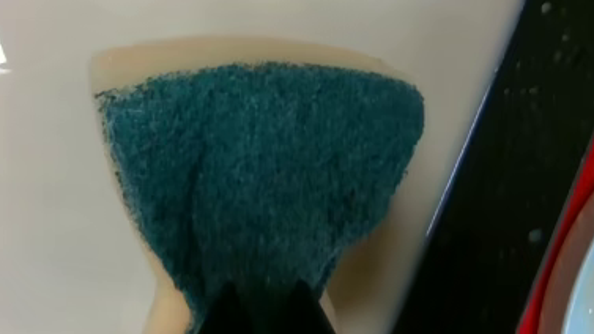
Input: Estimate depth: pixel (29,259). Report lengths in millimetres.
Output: around 135 millimetres
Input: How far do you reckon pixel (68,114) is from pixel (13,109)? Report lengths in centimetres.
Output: around 1.4 centimetres
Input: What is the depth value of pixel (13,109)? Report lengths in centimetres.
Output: around 12.9 centimetres
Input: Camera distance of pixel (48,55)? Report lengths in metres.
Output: around 0.129 metres
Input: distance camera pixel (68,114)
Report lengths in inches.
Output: around 5.2 inches
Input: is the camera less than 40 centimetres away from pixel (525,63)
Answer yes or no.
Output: yes
